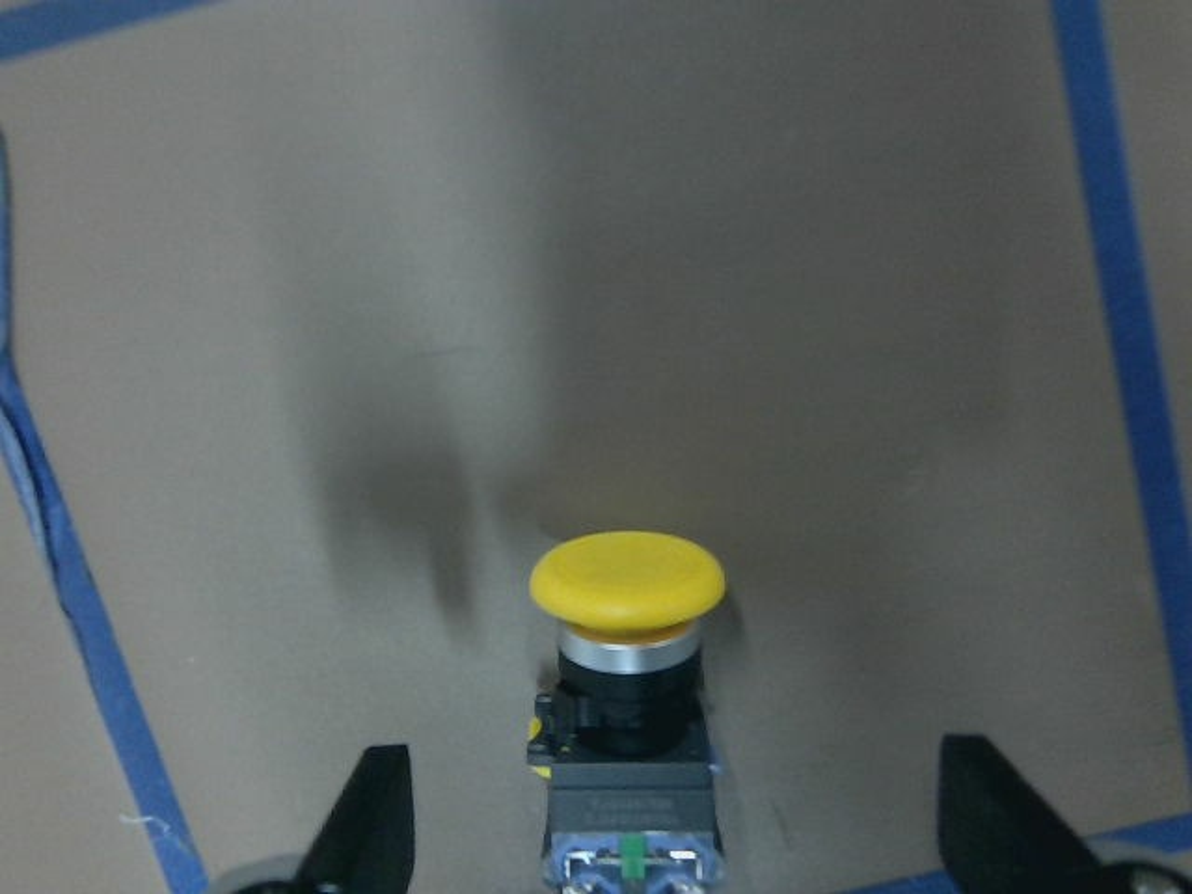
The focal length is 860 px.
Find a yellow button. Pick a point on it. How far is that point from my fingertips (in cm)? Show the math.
Where the fingertips would meet: pixel (668, 760), depth ≈ 16.0 cm
Yellow button: pixel (615, 582), depth ≈ 16.1 cm
Forward = object depth - fingertip depth = 16.1 - 16.0 = 0.1 cm
Right of the fingertips ≈ -1.0 cm
Down from the fingertips ≈ -3.3 cm
Total distance = sqrt(forward^2 + right^2 + down^2) = sqrt(0.1^2 + (-1.0)^2 + (-3.3)^2) = 3.4 cm
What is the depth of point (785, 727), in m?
0.198
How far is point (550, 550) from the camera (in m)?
0.191
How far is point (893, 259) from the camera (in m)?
0.179
